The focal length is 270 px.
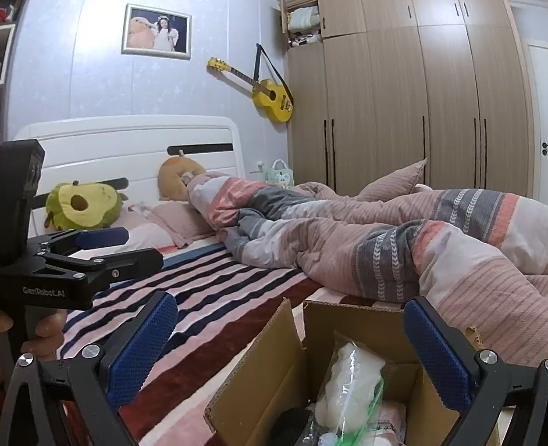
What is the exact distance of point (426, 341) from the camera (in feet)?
0.280

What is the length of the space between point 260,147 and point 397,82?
1.260 metres

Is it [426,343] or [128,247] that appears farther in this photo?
[128,247]

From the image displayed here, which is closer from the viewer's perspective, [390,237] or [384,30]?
[390,237]

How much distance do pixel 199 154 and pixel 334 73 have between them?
1.381 m

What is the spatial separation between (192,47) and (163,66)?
0.972 feet

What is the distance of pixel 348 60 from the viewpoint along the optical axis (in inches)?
75.88

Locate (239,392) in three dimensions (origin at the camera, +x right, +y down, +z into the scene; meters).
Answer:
(-0.028, 0.129, 0.176)

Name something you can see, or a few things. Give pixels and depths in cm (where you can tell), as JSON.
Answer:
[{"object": "open cardboard box", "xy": [270, 375], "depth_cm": 21.8}, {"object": "orange plush", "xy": [176, 178], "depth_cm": 138.5}, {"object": "clear bag", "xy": [354, 385]}, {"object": "avocado plush", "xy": [81, 205], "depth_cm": 89.1}]

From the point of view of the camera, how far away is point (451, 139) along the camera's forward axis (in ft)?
5.297

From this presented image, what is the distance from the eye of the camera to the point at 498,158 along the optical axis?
141.6 cm

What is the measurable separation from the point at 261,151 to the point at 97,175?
4.702ft

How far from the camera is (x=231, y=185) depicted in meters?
1.059

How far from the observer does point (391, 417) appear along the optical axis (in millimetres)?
205

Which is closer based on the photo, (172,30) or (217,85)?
(172,30)

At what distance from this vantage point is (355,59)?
1.891 meters

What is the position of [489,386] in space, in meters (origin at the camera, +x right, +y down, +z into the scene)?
(0.061, 0.048, 0.048)

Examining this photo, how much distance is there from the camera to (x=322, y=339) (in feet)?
0.864
